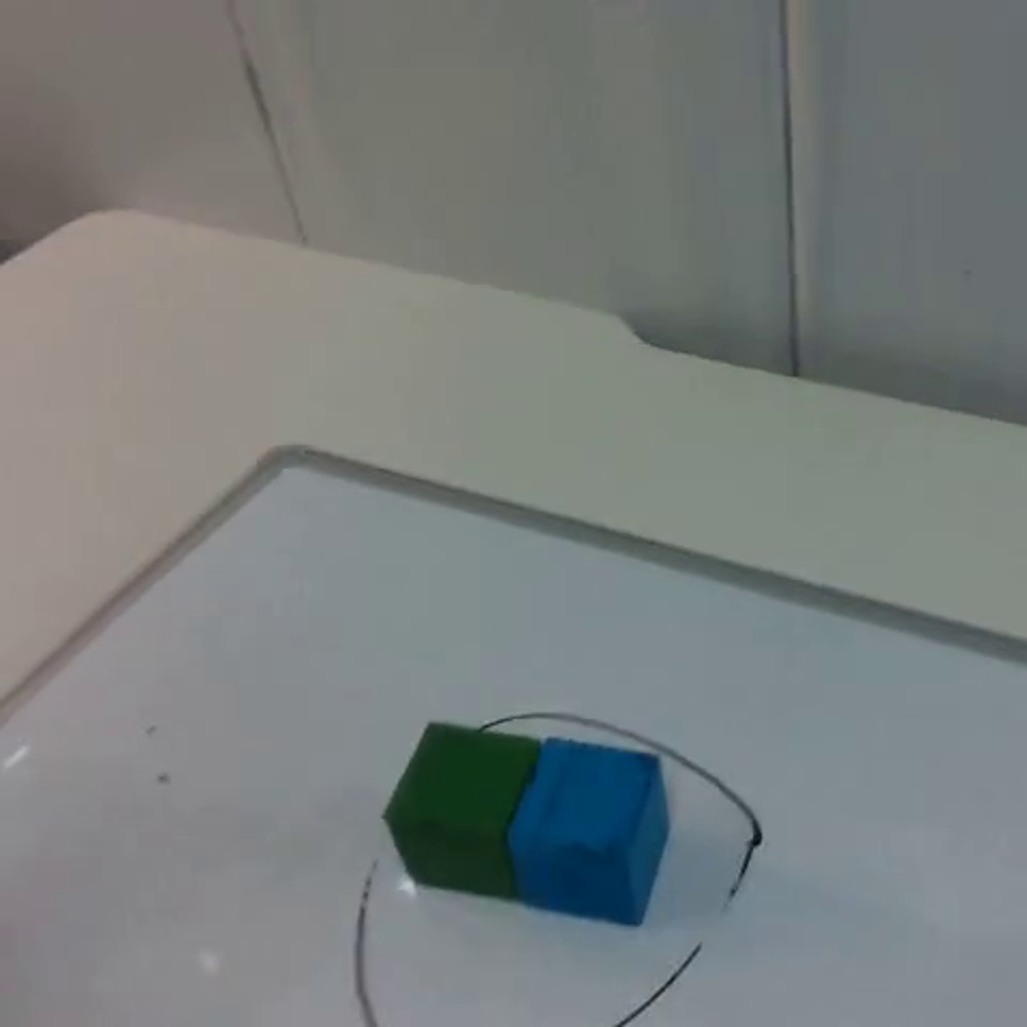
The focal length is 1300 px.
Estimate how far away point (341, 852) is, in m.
0.559
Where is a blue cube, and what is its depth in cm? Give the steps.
Location: (591, 822)
Endpoints: (574, 914), (602, 748)
Size in pixels = sqrt((602 - 574)**2 + (914 - 748)**2) = 168 px
Physical size ~ 6.7 cm
Depth = focal length * physical size / size in pixels = 1300 * 6.7 / 168 = 51.8 cm
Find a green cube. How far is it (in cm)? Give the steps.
Location: (463, 782)
Endpoints: (445, 886), (471, 730)
Size in pixels = sqrt((471 - 445)**2 + (886 - 730)**2) = 158 px
Physical size ~ 6.4 cm
Depth = focal length * physical size / size in pixels = 1300 * 6.4 / 158 = 52.7 cm
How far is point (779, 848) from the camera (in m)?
0.548
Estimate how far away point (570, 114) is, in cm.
80.4
